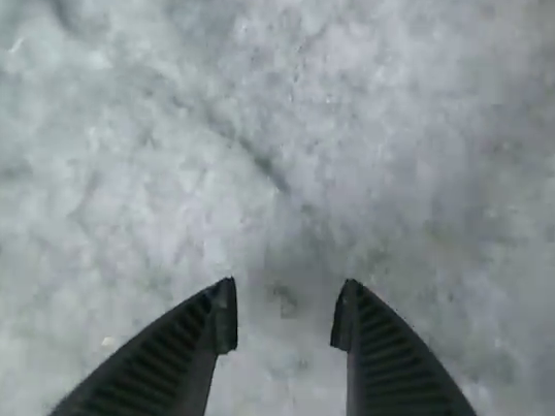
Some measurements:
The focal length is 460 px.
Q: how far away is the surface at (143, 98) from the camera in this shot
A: Estimated at 11.9 cm.
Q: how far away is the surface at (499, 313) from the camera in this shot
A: Estimated at 13.9 cm.
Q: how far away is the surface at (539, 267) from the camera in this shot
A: Estimated at 13.7 cm.
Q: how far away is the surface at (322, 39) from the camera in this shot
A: Estimated at 11.9 cm.
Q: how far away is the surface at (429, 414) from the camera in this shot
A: Estimated at 8.2 cm.
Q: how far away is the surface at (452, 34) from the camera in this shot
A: Estimated at 12.0 cm.
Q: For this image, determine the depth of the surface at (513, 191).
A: Approximately 13.1 cm.
